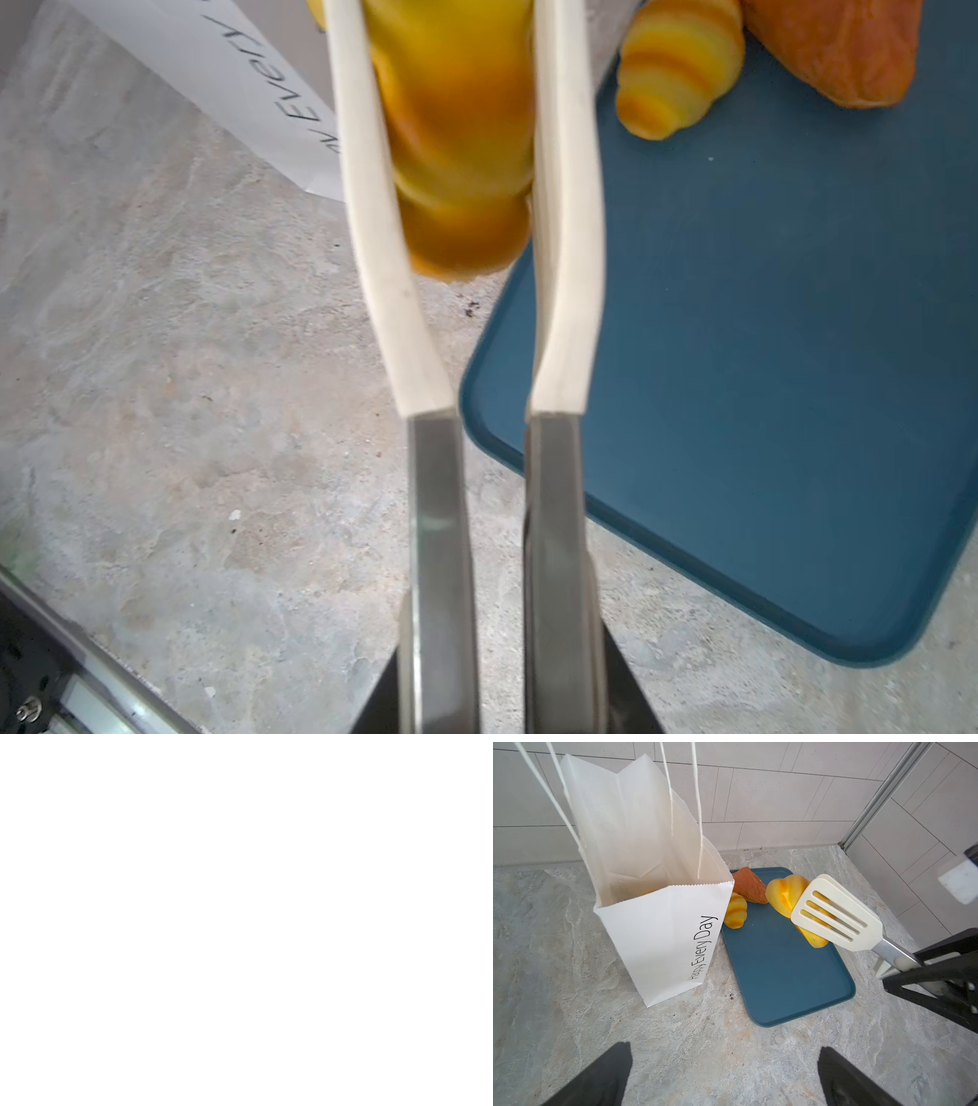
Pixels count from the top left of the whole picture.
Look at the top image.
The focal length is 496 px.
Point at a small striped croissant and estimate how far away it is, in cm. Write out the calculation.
Location: (682, 59)
Edge pixels: (633, 21), (722, 96)
Span in the image = √((722 − 633)² + (96 − 21)²) = 116 px
Real span ≈ 6.6 cm
Depth = focal length × real span ÷ span in the image = 496 × 6.6 ÷ 116 = 28.2 cm
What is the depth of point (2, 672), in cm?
36.8
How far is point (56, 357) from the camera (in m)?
0.412
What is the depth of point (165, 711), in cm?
34.8
